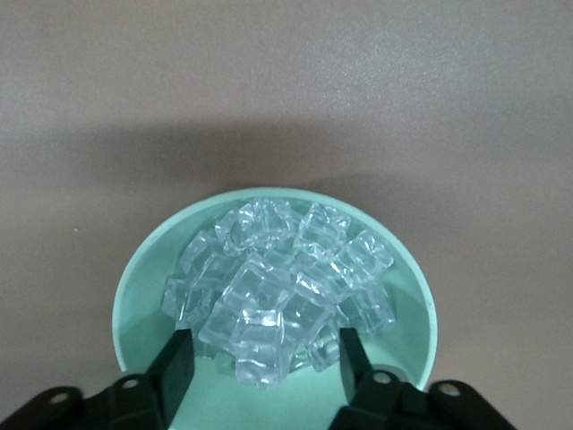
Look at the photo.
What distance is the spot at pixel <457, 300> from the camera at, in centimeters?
Looks like 19.6 cm.

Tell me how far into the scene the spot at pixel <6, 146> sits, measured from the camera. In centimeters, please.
Roughly 18.0 cm.

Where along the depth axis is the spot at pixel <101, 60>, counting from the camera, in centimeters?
16.7 cm or so.

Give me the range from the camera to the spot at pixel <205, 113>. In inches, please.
The spot at pixel <205, 113> sits about 6.8 in away.

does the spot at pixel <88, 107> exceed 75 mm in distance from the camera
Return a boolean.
true

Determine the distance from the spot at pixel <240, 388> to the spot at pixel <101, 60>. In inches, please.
Roughly 7.1 in in a straight line.

